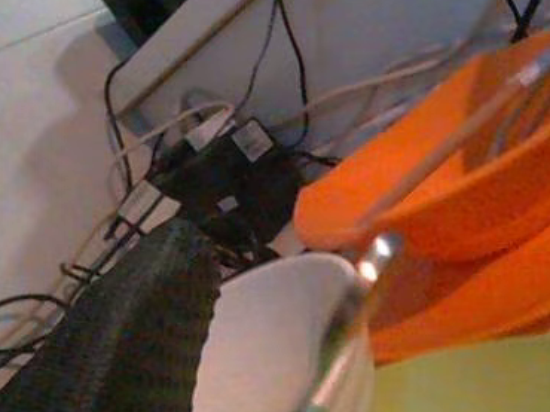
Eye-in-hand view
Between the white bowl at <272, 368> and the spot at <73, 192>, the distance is 54.6 cm.
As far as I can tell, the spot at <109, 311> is 7.5 cm from the camera.
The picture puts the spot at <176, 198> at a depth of 62.0 cm.
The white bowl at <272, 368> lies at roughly 25.2 cm from the camera.
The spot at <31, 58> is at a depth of 75.8 cm.
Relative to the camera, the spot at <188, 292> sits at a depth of 8.9 cm.
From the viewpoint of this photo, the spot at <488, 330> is 21.1 cm away.
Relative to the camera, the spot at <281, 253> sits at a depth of 52.9 cm.
